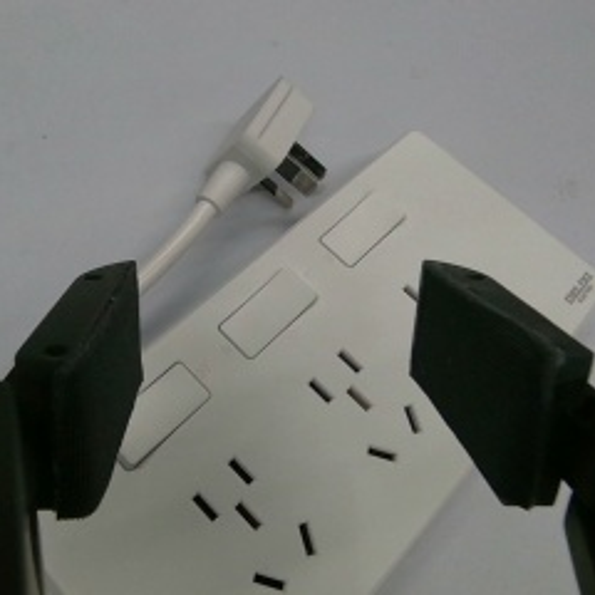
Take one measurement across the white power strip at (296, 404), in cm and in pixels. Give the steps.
True size ≈ 8.5 cm
Edges: (187, 319), (435, 513)
Size in the image = √((435 − 187)² + (513 − 319)²) = 315 px
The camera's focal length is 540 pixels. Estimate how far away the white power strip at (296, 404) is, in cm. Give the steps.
Depth = focal length × true size / size in the image = 540 × 8.5 / 315 = 14.6 cm
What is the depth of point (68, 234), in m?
0.193
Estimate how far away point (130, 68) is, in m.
0.229
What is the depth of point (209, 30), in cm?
24.2
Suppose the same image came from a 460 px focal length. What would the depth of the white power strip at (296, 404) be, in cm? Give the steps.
Depth = focal length × true size / size in the image = 460 × 8.5 / 315 = 12.4 cm
